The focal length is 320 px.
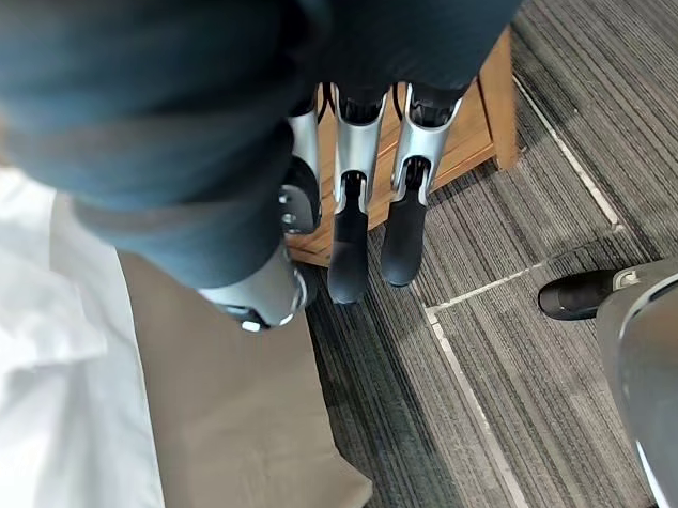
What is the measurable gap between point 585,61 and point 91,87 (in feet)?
2.578

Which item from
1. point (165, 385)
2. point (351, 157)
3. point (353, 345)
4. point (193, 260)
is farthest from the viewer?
point (353, 345)

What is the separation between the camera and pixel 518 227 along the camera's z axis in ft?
1.934

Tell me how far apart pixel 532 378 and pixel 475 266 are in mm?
209

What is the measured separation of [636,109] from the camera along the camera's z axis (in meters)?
0.535

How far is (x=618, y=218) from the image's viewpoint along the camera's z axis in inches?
20.57

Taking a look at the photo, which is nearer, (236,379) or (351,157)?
(351,157)

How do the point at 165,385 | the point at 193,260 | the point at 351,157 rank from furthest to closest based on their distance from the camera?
1. the point at 165,385
2. the point at 351,157
3. the point at 193,260

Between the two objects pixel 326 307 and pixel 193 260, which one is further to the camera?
pixel 326 307

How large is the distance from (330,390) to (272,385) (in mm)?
315

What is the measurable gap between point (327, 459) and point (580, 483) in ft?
1.310

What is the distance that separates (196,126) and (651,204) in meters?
0.680

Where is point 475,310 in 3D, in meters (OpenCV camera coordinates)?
(0.253, 0.106, 0.604)

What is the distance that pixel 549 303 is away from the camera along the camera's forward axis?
0.541 meters

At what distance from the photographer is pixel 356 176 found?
0.132m

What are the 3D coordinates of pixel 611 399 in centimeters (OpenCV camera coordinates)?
(41.6, 22.3, 49.1)

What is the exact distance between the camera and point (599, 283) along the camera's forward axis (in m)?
0.472

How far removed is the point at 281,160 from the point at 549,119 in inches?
27.55

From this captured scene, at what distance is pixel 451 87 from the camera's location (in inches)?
2.97

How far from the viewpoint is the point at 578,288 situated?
498mm

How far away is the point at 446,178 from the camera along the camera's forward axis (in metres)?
0.603

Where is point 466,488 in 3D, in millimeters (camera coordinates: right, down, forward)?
(224, 411, 554)
